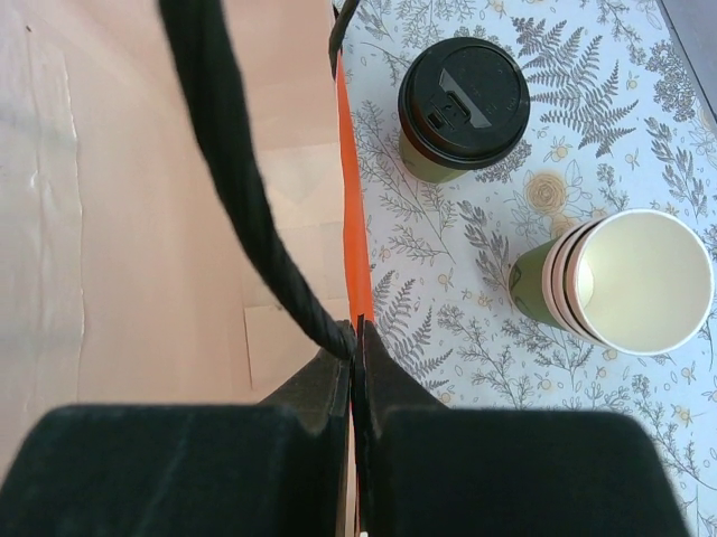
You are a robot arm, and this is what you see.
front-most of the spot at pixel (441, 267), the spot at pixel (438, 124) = The spot at pixel (438, 124)
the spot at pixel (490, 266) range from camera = 403 mm
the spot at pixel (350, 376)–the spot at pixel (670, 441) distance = 443 mm
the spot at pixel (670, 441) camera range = 404 mm
